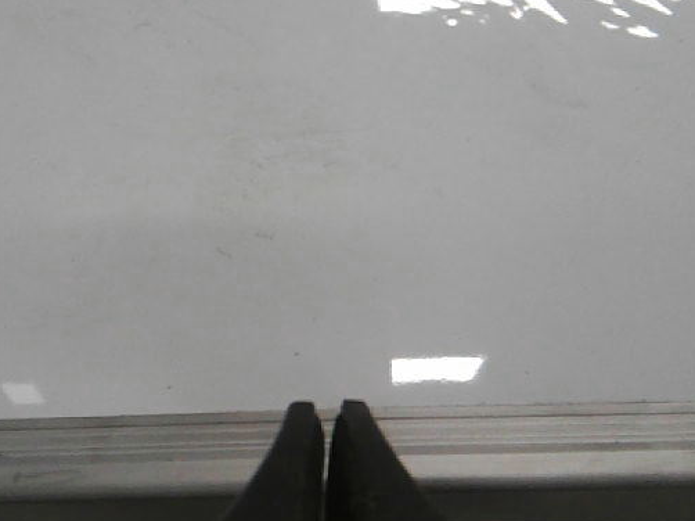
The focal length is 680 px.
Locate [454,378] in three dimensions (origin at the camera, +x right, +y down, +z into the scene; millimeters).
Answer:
(28, 31, 179)

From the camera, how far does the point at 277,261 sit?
184mm

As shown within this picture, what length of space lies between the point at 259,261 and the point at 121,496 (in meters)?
0.07

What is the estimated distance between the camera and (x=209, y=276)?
0.603ft

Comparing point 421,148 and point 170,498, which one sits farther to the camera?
point 421,148

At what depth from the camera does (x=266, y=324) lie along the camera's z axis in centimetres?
18.2

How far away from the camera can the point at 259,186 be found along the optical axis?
0.19 meters

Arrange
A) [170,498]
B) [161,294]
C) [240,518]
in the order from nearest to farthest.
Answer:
1. [240,518]
2. [170,498]
3. [161,294]

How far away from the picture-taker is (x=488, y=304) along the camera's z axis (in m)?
0.19

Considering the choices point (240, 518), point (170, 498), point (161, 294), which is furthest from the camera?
point (161, 294)

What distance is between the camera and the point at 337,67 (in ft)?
0.65

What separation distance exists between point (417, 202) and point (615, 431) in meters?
0.08

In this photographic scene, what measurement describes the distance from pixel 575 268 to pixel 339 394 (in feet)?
0.24

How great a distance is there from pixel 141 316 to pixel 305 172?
6.0 centimetres

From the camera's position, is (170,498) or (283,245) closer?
(170,498)

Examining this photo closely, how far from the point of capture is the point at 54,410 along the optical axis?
180mm

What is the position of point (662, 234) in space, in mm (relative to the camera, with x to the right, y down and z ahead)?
(86, -7, 190)

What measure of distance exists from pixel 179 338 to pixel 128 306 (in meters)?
0.02

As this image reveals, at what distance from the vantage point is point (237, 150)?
0.19 metres

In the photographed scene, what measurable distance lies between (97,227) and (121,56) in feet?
0.17

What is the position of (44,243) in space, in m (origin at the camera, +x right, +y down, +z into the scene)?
(-0.083, -0.005, 0.185)

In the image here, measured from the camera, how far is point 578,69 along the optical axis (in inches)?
7.93
